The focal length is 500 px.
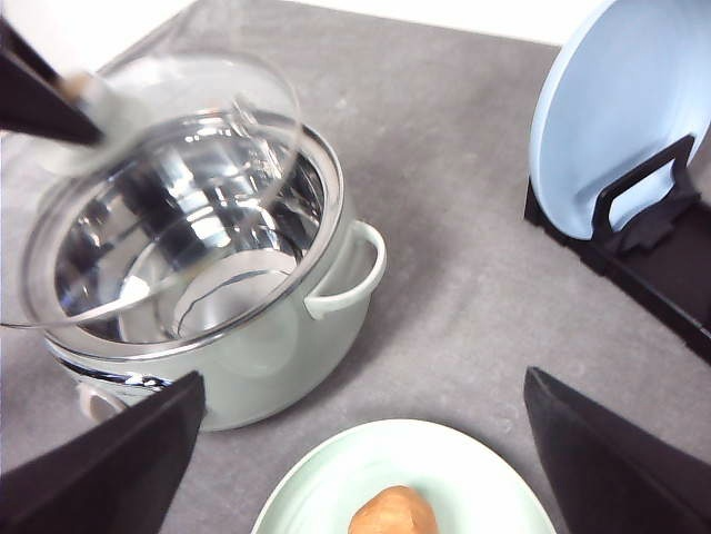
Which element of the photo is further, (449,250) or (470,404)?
(449,250)

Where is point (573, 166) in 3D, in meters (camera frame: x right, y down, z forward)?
(0.171, -0.081, 0.414)

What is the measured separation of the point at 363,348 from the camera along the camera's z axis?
429 mm

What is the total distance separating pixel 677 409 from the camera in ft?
1.183

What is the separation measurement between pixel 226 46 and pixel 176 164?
0.439m

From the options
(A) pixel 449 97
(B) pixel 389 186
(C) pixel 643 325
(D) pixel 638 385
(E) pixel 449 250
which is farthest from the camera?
(A) pixel 449 97

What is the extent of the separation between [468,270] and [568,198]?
10.4 centimetres

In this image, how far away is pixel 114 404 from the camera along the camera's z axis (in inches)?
12.93

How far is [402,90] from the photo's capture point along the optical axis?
0.648 metres

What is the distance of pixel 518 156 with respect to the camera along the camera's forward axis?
540 millimetres

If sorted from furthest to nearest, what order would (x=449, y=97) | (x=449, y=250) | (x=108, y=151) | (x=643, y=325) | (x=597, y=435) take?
1. (x=449, y=97)
2. (x=449, y=250)
3. (x=643, y=325)
4. (x=108, y=151)
5. (x=597, y=435)

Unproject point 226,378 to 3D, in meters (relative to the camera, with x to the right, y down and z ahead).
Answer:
(-0.089, 0.073, 0.324)

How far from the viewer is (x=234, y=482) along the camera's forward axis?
37.9 cm

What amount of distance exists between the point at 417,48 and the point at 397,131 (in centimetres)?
17.9

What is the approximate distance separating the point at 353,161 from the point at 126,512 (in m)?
0.516

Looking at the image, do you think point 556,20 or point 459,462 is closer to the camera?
point 459,462

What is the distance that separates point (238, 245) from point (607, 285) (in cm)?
33.5

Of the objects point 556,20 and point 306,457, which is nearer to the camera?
point 306,457

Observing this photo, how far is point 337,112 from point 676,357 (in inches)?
18.05

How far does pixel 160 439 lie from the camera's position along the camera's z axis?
0.101 meters

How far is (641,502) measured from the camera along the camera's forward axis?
82 mm

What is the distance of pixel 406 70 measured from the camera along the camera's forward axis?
26.50 inches

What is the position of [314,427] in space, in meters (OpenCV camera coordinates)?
(-0.039, 0.127, 0.395)
